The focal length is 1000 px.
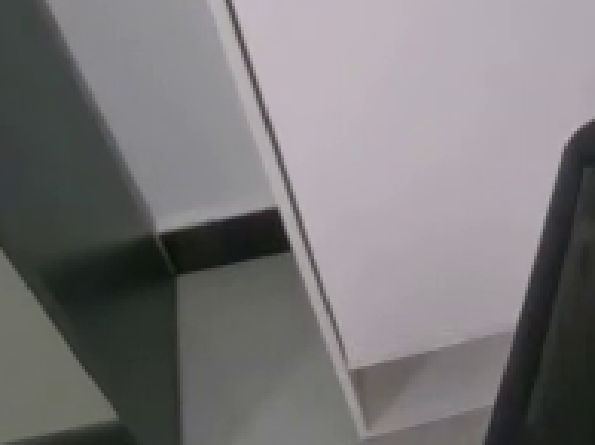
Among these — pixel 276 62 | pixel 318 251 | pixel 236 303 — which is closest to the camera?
pixel 276 62

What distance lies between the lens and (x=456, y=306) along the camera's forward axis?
0.929 metres

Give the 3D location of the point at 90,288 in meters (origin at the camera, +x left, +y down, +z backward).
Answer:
(0.173, 0.056, -0.952)

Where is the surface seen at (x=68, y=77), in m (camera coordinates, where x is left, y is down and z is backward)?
(0.204, -0.136, -1.009)

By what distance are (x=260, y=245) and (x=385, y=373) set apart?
24.6cm

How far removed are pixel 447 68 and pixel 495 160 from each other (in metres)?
0.111

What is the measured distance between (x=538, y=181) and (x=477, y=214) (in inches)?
2.33

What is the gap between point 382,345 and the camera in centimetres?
95.8

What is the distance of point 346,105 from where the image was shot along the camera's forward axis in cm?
71.9

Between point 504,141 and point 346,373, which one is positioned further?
point 346,373

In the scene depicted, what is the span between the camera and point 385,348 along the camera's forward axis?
0.963m

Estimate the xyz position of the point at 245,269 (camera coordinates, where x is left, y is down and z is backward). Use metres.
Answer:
(0.056, 0.056, -1.261)

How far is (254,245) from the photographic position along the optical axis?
1.264 meters

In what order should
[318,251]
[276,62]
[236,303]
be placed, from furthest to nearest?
[236,303], [318,251], [276,62]

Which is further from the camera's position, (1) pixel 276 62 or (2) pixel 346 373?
(2) pixel 346 373

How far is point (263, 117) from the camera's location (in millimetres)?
718

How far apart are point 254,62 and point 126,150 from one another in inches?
19.21

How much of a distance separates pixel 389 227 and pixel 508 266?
133 mm

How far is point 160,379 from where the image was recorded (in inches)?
43.99

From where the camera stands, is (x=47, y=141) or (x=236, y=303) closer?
(x=47, y=141)

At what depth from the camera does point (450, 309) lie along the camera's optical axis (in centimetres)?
93.1

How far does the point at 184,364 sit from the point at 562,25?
672 millimetres

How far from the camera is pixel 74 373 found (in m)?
0.926
